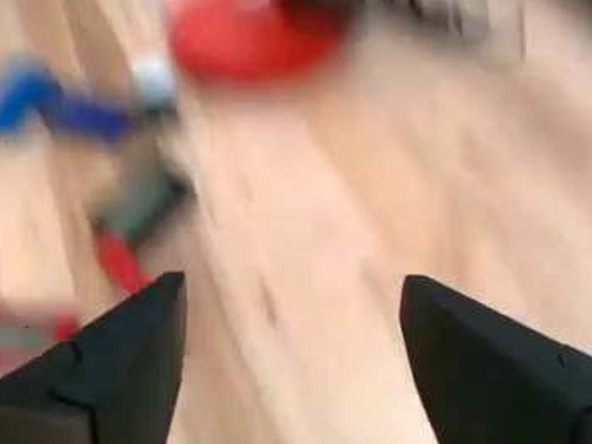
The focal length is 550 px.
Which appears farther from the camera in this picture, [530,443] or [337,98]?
[337,98]

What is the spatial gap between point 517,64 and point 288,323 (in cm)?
24.0

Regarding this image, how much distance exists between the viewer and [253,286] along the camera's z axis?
30.6 centimetres

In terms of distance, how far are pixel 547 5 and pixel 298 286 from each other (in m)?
0.29

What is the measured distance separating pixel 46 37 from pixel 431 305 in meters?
0.46

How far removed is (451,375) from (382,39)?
0.36 m

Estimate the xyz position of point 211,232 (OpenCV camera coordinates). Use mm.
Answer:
(-52, 6, 327)

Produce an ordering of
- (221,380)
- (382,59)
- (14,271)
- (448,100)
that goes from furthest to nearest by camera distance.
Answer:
(382,59), (448,100), (14,271), (221,380)

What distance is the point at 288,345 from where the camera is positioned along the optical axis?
28.6 cm

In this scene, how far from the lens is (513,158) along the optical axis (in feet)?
1.11

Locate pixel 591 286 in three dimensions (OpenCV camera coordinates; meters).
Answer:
(0.149, 0.033, 0.293)

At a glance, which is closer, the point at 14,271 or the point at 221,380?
the point at 221,380

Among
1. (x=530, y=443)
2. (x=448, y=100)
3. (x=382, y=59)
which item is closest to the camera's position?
(x=530, y=443)

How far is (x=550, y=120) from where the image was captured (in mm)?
354

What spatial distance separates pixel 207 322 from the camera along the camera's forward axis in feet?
0.97

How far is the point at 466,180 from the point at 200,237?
16.1 centimetres

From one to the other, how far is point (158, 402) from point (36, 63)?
0.43m

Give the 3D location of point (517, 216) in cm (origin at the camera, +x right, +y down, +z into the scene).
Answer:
(12.3, -0.4, 31.9)

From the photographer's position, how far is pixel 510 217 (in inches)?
12.53

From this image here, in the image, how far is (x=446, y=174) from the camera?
0.34 m

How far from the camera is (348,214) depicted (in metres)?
0.33

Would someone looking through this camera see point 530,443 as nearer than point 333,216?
Yes

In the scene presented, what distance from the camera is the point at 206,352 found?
0.942 ft
